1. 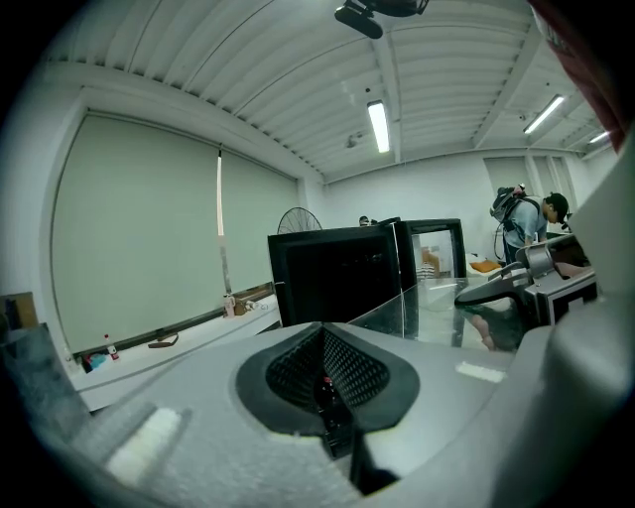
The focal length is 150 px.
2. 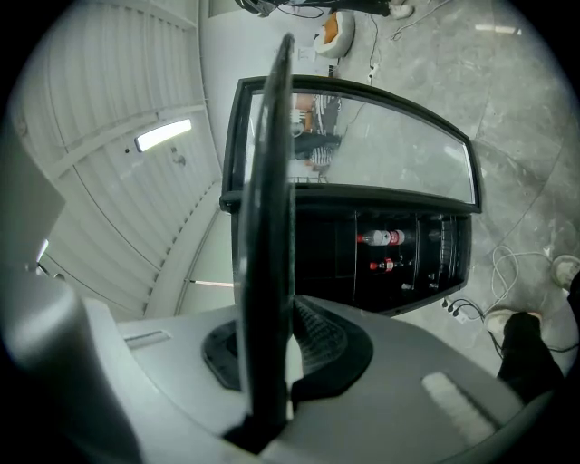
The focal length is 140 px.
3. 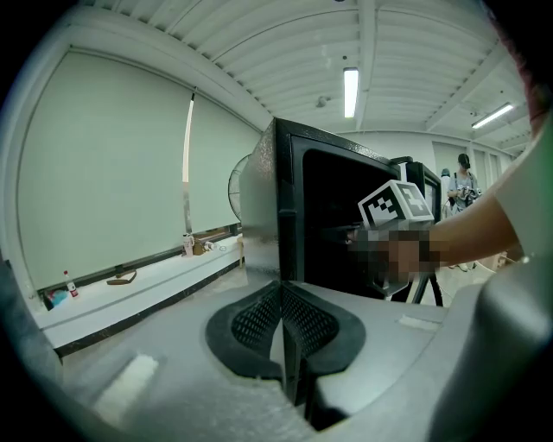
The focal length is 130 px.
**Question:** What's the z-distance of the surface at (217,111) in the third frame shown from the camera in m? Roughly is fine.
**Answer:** That's 1.6 m.

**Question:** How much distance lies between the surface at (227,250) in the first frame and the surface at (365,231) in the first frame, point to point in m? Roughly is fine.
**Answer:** Roughly 1.8 m in a straight line.

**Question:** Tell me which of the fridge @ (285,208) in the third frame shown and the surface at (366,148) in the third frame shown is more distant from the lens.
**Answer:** My answer is the surface at (366,148) in the third frame shown.

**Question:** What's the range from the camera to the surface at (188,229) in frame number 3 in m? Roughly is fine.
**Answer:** That's 1.5 m.

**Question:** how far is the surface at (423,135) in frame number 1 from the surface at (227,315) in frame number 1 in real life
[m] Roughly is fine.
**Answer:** About 4.4 m, straight-line.

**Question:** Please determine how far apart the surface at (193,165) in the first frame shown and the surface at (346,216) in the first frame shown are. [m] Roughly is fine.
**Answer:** Estimated: 3.2 m.

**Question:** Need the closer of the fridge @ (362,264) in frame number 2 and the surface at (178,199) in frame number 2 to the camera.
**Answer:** Pretty sure it's the fridge @ (362,264) in frame number 2.

